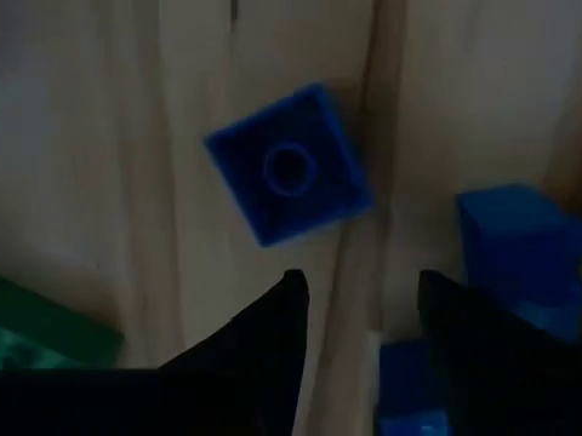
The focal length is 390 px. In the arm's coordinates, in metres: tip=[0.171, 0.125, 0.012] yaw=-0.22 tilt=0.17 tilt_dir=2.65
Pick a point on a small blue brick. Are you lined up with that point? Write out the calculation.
Small blue brick: pixel (281, 153)
Going straight down, the gripper lands at: (376, 261)
Offset right in the picture ≈ -0.025 m
Offset up in the picture ≈ 0.037 m
Picture right, in the arm's axes = (cos(yaw), sin(yaw)) = (cos(-0.22), sin(-0.22)) = (0.976, -0.218)
Picture up, in the arm's axes = (-sin(yaw), cos(yaw)) = (0.218, 0.976)
Move = offset right × picture right + offset up × picture up = -0.025 × (0.976, -0.218) + 0.037 × (0.218, 0.976) = (-0.016, 0.042) m
Goal = tip + move = (0.171, 0.125) + (-0.016, 0.042) = (0.155, 0.167) m
Distance to move = √((-0.016)² + 0.042²) = 0.045 m
Lined up (within 0.02 m)? 0.045 ≥ 0.02, so no
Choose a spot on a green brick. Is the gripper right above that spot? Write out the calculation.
Green brick: pixel (10, 331)
Going straight down, the gripper lands at: (376, 261)
Offset right in the picture ≈ -0.125 m
Offset up in the picture ≈ -0.026 m
Picture right, in the arm's axes = (cos(yaw), sin(yaw)) = (cos(-0.22), sin(-0.22)) = (0.976, -0.218)
Picture up, in the arm's axes = (-sin(yaw), cos(yaw)) = (0.218, 0.976)
Move = offset right × picture right + offset up × picture up = -0.125 × (0.976, -0.218) + (-0.026) × (0.218, 0.976) = (-0.128, 0.002) m
Goal = tip + move = (0.171, 0.125) + (-0.128, 0.002) = (0.043, 0.127) m
Distance to move = √((-0.128)² + 0.002²) = 0.128 m
Lined up (within 0.02 m)? 0.128 ≥ 0.02, so no
